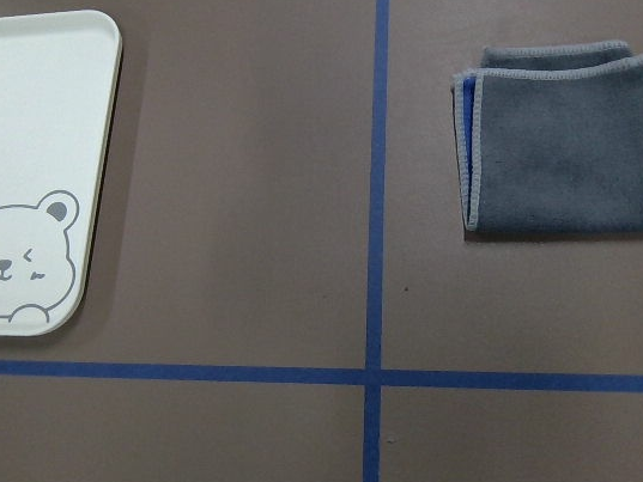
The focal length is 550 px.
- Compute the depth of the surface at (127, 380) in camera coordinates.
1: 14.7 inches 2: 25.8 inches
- 1: 14.7 inches
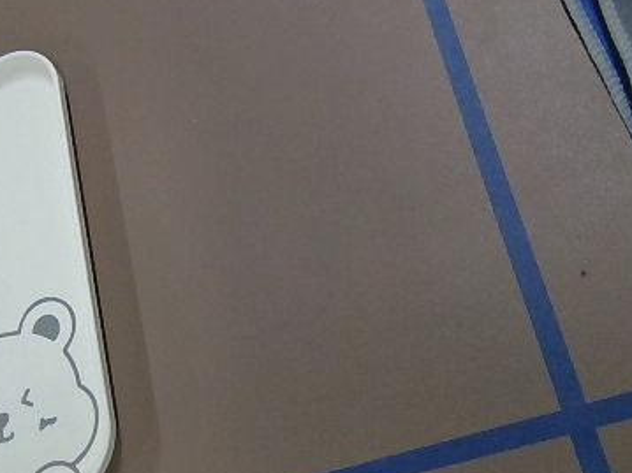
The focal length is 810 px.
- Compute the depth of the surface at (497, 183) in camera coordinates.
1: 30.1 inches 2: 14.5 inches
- 2: 14.5 inches
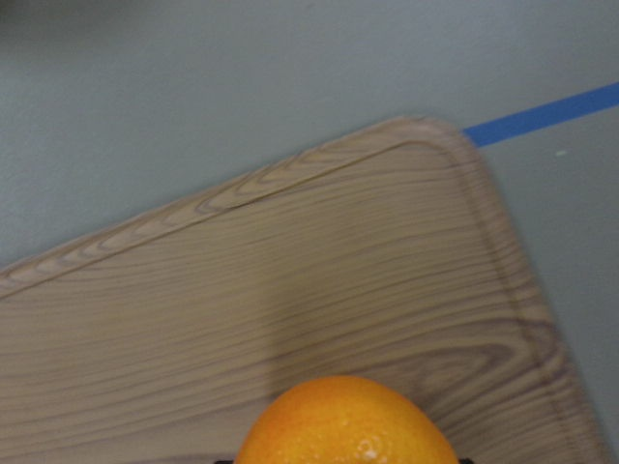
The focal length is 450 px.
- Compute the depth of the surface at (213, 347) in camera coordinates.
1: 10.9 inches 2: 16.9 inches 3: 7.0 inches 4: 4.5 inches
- 3: 7.0 inches
